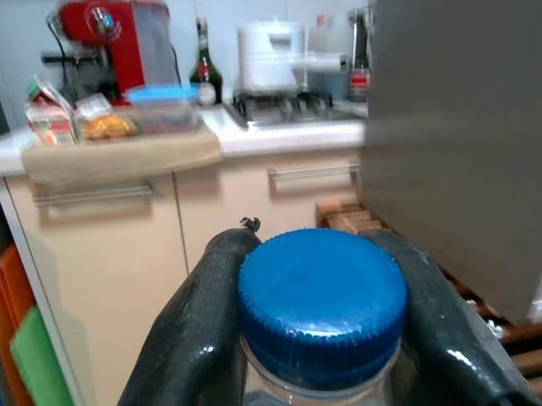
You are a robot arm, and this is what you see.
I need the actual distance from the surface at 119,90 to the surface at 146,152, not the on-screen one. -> approx 0.396 m
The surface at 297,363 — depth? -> It's about 0.059 m away.
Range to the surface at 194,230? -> 0.745 m from the camera.
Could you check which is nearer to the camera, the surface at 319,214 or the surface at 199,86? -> The surface at 319,214, it seems.
